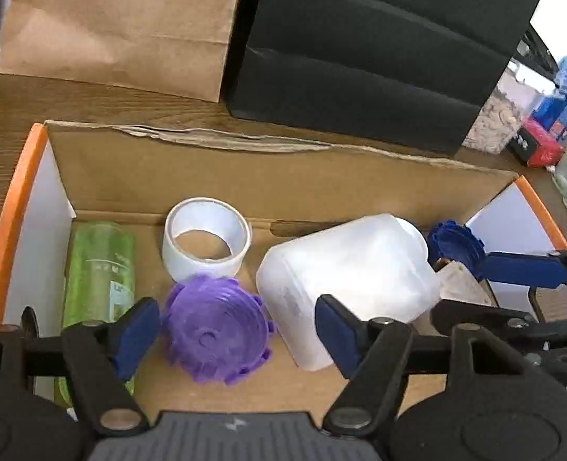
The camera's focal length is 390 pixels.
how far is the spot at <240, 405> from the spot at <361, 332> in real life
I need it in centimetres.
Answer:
Roughly 9.3 cm.
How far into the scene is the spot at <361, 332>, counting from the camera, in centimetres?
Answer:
Depth: 10.8 cm.
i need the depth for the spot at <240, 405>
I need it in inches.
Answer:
The depth is 6.8 in.
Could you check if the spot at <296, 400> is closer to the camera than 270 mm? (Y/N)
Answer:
Y
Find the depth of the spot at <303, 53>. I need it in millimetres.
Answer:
Looks like 282 mm.
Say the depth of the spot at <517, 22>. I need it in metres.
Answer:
Roughly 0.278 m.
